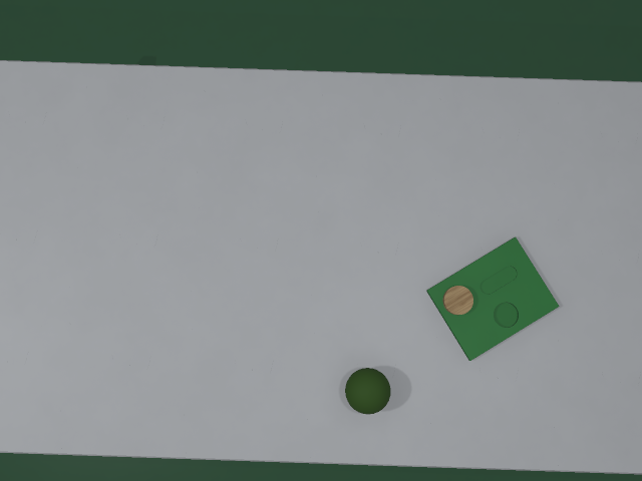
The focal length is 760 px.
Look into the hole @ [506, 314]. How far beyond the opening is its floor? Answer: ~0.7 cm.
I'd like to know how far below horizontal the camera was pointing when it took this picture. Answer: ~84 deg.
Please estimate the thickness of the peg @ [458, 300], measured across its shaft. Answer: ~3.7 cm.
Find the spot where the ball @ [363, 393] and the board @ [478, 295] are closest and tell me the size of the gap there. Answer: ~10.5 cm.
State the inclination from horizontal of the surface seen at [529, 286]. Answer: ~0 deg.
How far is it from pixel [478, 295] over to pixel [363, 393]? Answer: ~19.9 cm.
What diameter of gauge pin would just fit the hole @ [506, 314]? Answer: ~3.3 cm.
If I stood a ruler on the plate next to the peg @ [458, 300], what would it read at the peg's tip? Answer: ~1.0 cm.
